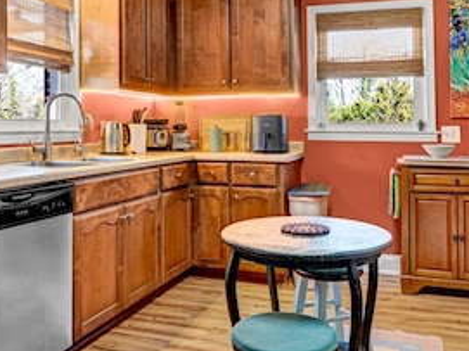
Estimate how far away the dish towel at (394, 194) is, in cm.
392.2
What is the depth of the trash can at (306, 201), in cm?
386.9
